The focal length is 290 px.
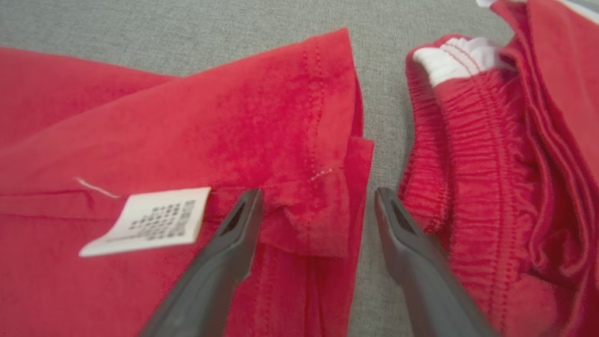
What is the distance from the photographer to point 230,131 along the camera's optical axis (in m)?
0.103

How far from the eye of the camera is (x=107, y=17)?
16.8 centimetres

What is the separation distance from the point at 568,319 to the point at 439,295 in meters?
0.045

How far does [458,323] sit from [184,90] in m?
0.108

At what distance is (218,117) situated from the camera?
0.104m

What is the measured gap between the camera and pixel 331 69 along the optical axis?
101 millimetres

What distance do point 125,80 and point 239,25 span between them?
2.82 inches

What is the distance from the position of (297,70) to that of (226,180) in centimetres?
4.6

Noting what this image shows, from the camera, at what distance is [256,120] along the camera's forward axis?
10.2cm

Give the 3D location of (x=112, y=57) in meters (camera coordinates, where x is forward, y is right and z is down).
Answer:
(0.152, -0.095, -0.057)

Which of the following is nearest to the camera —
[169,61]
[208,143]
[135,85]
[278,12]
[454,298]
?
[454,298]

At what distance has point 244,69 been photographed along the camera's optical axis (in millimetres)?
105

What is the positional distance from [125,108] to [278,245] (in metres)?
0.074

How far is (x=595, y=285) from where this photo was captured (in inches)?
2.56

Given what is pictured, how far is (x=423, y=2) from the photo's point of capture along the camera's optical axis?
7.58 inches

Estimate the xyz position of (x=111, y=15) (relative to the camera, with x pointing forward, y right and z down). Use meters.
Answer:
(0.169, -0.107, -0.087)

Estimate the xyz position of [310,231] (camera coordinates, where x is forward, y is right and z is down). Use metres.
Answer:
(0.089, 0.003, 0.019)

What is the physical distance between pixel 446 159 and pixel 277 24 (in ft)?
0.410

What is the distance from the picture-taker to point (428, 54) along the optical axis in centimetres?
10.6

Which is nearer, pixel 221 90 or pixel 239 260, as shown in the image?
pixel 239 260

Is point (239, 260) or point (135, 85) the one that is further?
point (135, 85)

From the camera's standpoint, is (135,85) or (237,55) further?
(237,55)

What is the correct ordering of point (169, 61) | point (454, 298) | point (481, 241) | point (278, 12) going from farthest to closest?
point (278, 12)
point (169, 61)
point (481, 241)
point (454, 298)
